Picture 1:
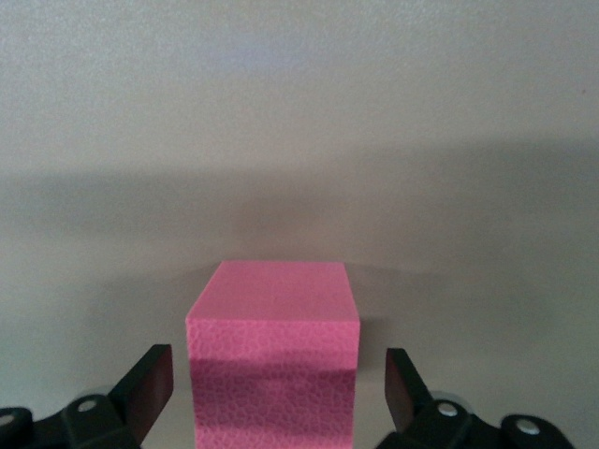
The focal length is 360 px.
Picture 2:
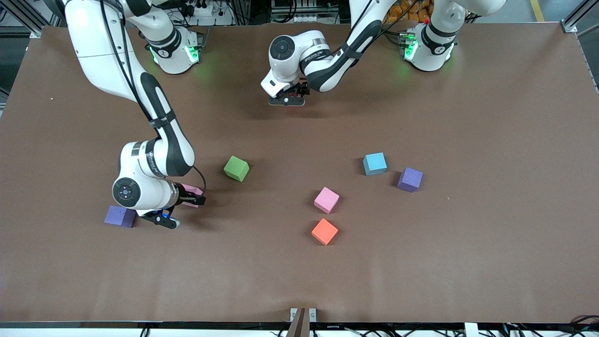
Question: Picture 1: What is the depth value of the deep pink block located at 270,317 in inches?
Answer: Around 4.7 inches.

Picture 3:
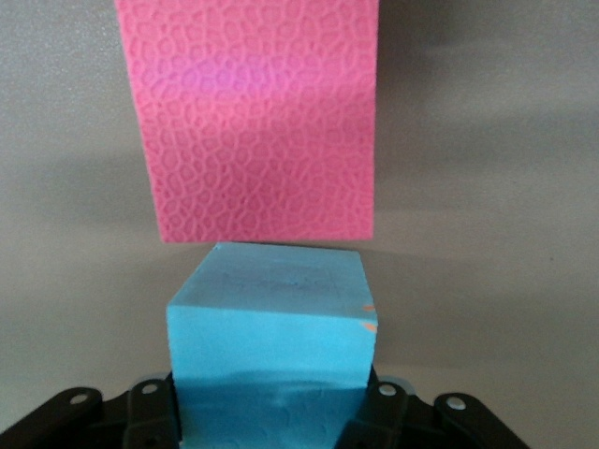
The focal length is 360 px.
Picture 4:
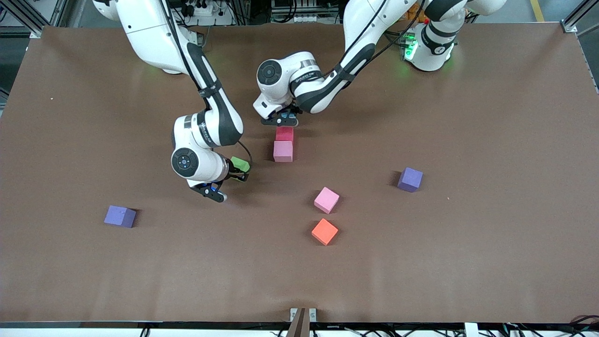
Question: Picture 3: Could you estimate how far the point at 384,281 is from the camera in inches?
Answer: Looks like 6.5 inches.

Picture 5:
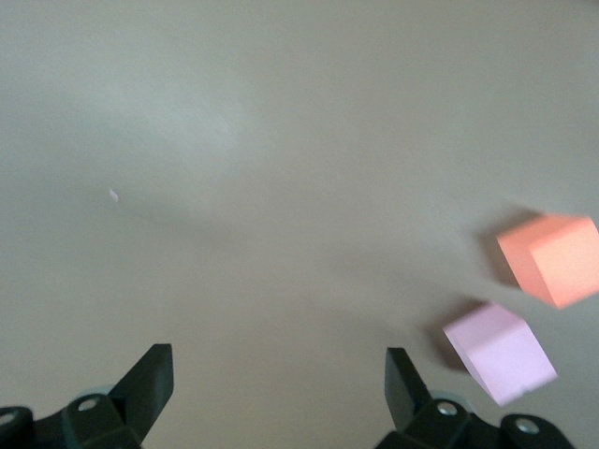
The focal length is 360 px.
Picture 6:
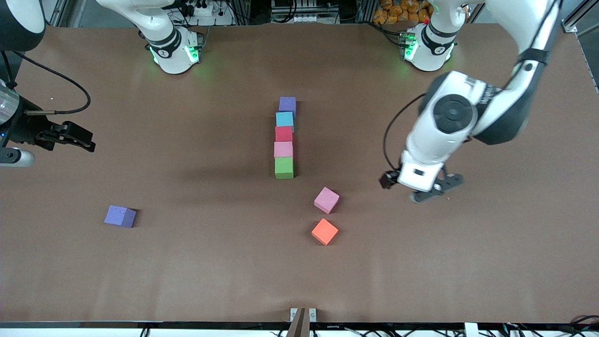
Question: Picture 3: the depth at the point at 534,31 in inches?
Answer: 5.0 inches from the camera.

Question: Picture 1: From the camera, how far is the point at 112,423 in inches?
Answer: Approximately 3.7 inches.

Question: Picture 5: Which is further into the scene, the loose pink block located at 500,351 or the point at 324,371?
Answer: That's the point at 324,371.

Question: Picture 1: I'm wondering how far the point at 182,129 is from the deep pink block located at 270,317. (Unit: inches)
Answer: I'd say 3.5 inches.

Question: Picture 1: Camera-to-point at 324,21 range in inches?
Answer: Depth: 5.5 inches.

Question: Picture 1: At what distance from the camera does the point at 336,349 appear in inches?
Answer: Close to 4.8 inches.

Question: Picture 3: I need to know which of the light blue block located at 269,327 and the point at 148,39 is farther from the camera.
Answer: The light blue block located at 269,327 is further away.

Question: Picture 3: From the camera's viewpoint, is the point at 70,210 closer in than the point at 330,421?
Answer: no

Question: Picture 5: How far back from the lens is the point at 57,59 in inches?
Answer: The point at 57,59 sits about 15.0 inches away.

